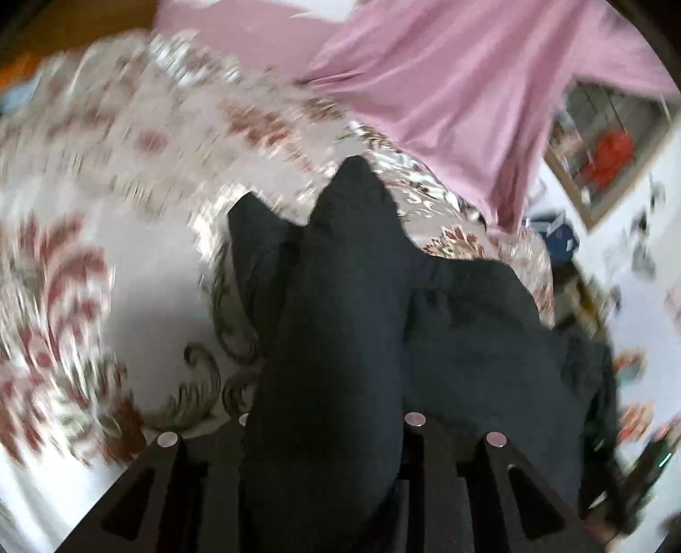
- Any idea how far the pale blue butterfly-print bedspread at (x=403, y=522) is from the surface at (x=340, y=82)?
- The camera can't see the pale blue butterfly-print bedspread from here.
- From this vantage point, how far off is the floral bedspread at (x=127, y=266)?
- 131 mm
